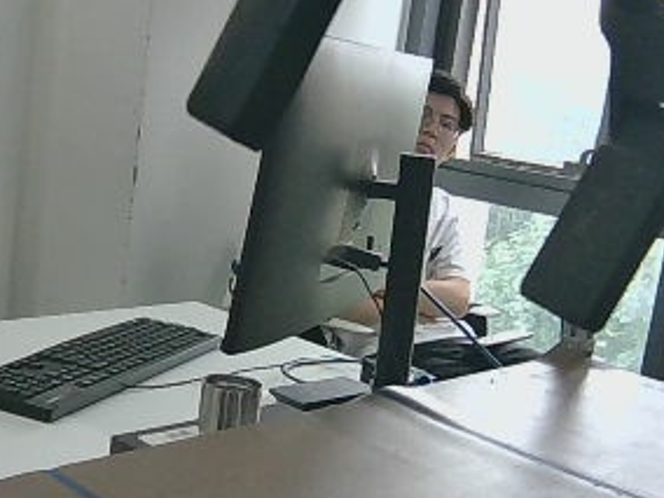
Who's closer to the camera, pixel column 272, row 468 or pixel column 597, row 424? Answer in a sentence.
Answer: Of pixel column 272, row 468 and pixel column 597, row 424, the one in front from the camera's view is pixel column 272, row 468.
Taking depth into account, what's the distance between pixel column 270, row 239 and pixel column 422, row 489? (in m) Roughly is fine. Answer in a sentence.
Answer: The straight-line distance between pixel column 270, row 239 and pixel column 422, row 489 is 0.32 m.
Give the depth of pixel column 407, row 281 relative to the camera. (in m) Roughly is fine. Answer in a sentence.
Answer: The range from the camera to pixel column 407, row 281 is 1.24 m.
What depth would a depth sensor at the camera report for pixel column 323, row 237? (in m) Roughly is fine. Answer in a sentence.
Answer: The range from the camera to pixel column 323, row 237 is 1.20 m.
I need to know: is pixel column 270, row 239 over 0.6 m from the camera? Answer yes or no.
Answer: yes
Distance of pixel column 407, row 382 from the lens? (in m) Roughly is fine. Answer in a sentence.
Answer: The distance from the camera to pixel column 407, row 382 is 1.29 m.
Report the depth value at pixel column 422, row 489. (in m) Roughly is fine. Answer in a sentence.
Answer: The distance from the camera to pixel column 422, row 489 is 0.88 m.
